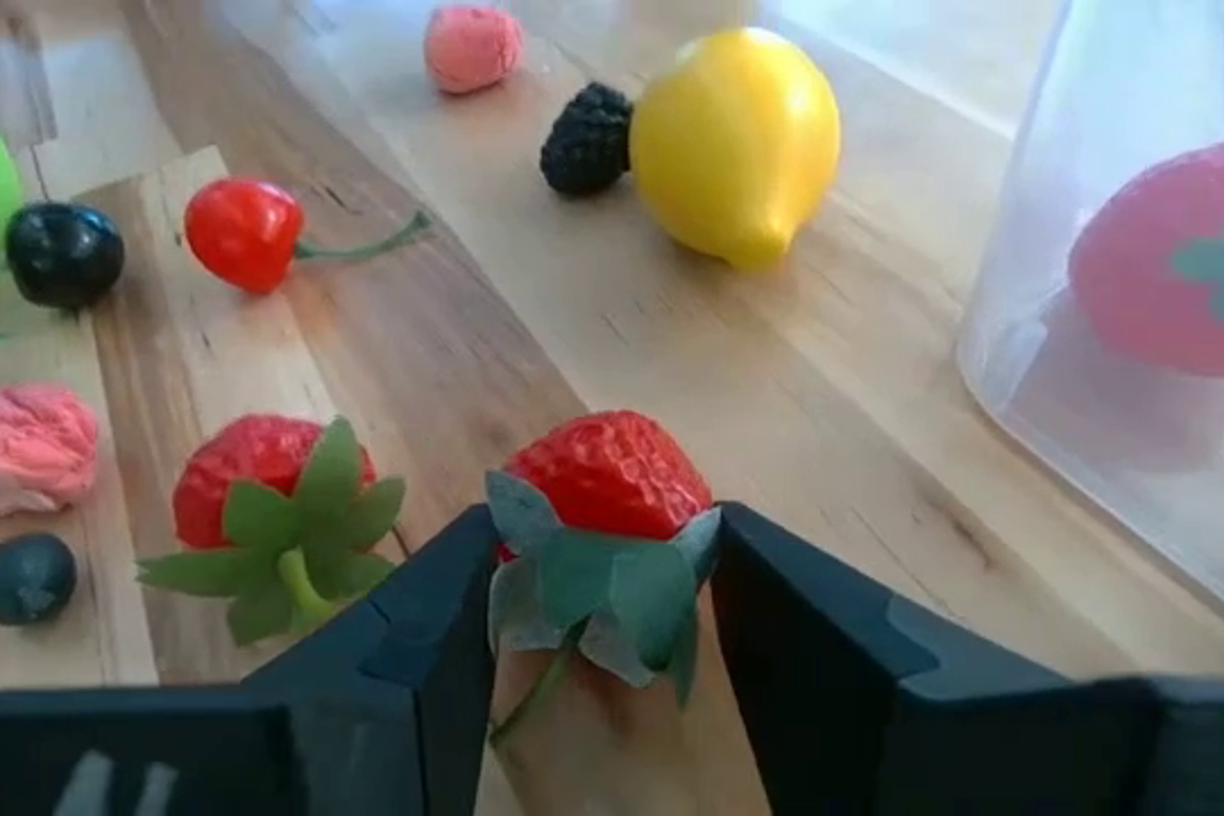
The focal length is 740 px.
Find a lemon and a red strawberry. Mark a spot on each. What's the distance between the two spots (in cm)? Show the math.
Lemon: pixel (735, 139), depth ≈ 14.0 cm
Red strawberry: pixel (597, 481), depth ≈ 9.7 cm
Offset across the image ≈ 6.8 cm
Depth offset = 14.0 − 9.7 = 4.3 cm
Distance = √(offset across the image² + depth offset²) = √(6.8² + 4.3²) = 8.0 cm
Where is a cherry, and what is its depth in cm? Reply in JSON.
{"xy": [243, 227], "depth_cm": 16.4}
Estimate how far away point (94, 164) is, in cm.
22.1
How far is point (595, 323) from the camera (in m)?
0.16
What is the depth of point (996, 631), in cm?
11.2
